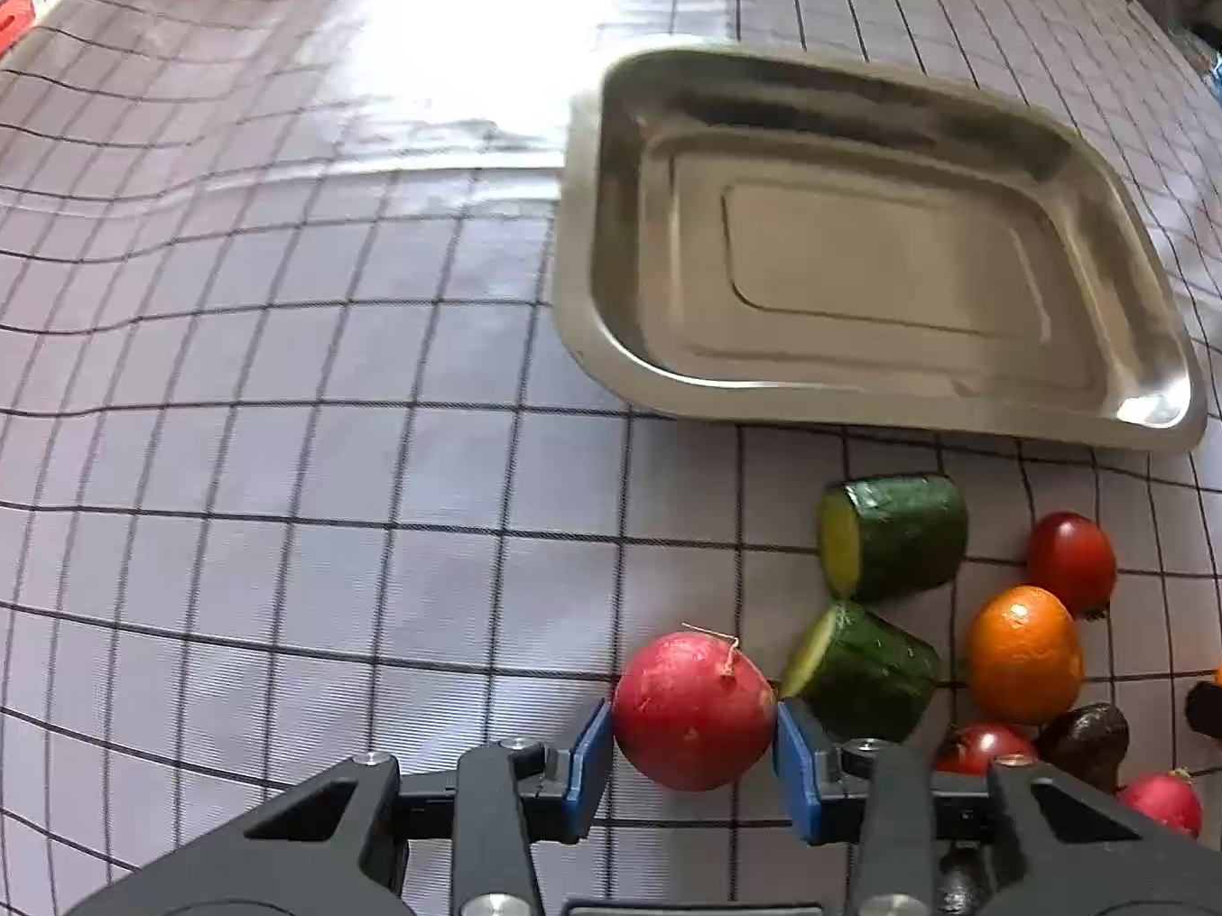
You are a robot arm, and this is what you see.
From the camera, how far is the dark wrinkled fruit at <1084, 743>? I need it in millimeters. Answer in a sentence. From the lens, the dark wrinkled fruit at <1084, 743> is about 174 mm away.
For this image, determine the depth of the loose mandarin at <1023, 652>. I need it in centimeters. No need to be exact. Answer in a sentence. Relative to the camera, the loose mandarin at <1023, 652> sits at a depth of 17 cm.
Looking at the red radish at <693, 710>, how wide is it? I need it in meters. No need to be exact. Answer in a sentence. The estimated width of the red radish at <693, 710> is 0.04 m.
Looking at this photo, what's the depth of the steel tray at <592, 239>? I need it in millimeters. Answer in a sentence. The camera is separated from the steel tray at <592, 239> by 188 mm.
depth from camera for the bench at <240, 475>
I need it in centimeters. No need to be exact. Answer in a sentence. The camera is separated from the bench at <240, 475> by 19 cm.
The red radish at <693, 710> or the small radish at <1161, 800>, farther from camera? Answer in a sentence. Between the red radish at <693, 710> and the small radish at <1161, 800>, the one lying at greater depth is the small radish.
